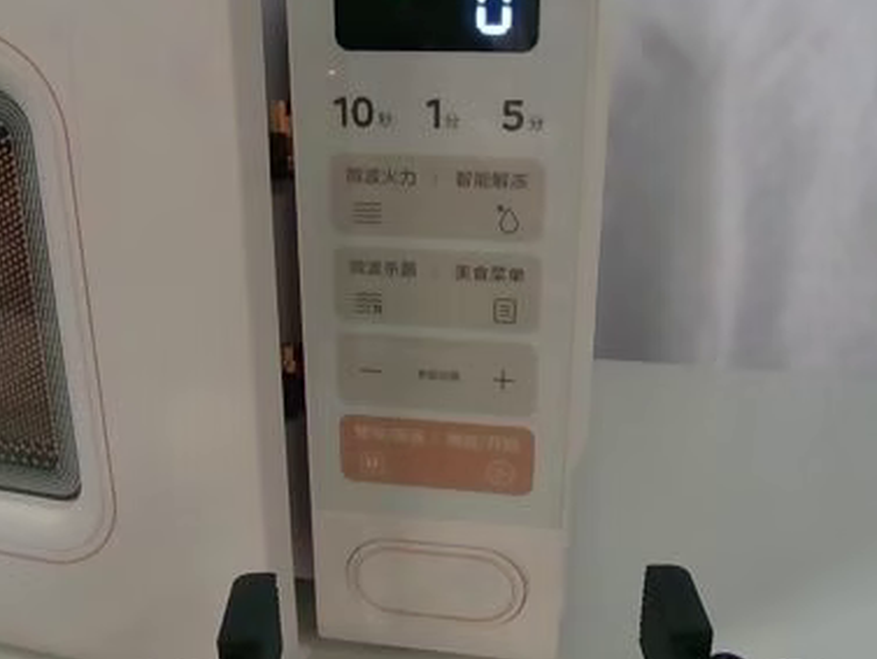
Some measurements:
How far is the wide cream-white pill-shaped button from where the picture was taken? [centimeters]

29.3 cm

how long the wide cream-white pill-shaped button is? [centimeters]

5.7 cm

